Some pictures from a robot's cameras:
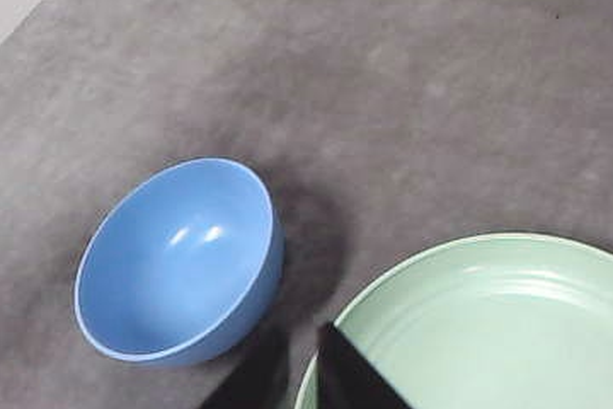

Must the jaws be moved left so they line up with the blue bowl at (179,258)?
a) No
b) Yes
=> b
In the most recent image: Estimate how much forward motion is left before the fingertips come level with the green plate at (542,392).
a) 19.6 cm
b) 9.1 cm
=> a
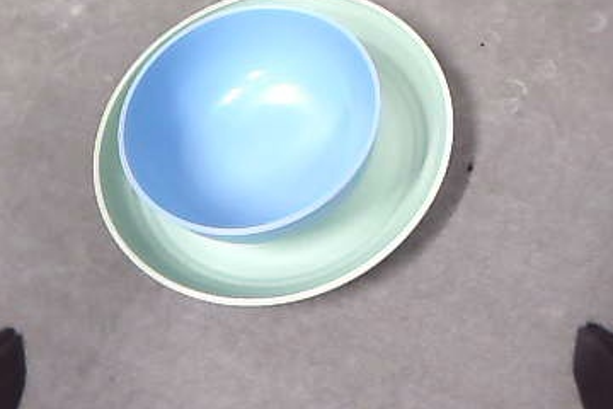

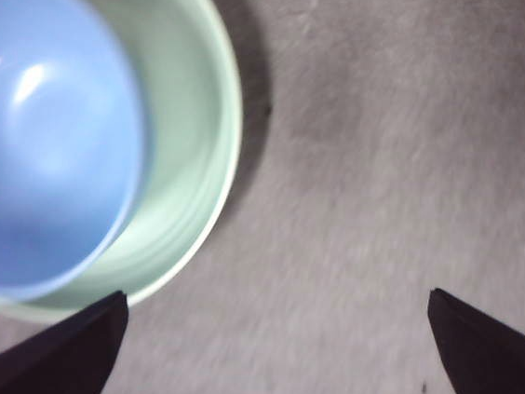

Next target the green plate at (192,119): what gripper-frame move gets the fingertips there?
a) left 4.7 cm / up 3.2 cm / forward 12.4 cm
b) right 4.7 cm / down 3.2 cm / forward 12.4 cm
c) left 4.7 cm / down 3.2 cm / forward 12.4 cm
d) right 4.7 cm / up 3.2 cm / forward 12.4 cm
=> a
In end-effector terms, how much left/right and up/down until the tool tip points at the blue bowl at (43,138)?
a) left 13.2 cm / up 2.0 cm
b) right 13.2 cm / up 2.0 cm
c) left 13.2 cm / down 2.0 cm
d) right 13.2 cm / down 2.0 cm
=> a
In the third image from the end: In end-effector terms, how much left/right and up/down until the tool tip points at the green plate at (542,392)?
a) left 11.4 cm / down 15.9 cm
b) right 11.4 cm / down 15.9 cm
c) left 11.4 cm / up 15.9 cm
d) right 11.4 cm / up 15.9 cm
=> b
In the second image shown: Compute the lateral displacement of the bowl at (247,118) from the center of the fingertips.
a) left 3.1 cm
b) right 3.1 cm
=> a
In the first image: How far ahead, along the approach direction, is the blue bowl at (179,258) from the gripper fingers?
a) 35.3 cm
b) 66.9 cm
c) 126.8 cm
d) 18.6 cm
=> a
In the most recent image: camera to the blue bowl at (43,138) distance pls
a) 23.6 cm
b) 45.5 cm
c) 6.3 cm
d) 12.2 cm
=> a
